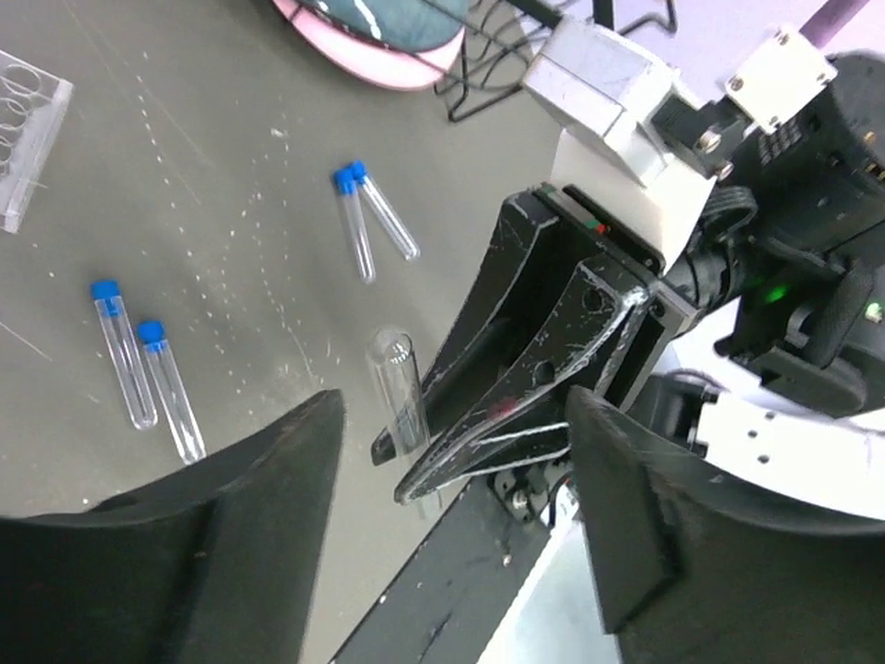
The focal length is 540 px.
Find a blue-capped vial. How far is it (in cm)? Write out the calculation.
Position in the image: (120, 342)
Opposite edges: (102, 281), (149, 427)
Size in pixels = sqrt((149 - 102)^2 + (427 - 281)^2) = 153 px
True size ≈ 8.6 cm
Depth = focal length * true size / size in pixels = 540 * 8.6 / 153 = 30.4 cm
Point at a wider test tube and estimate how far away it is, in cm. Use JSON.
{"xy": [412, 421], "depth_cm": 20.9}
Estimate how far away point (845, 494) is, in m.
0.36
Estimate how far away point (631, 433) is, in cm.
10.8
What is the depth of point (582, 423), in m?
0.13
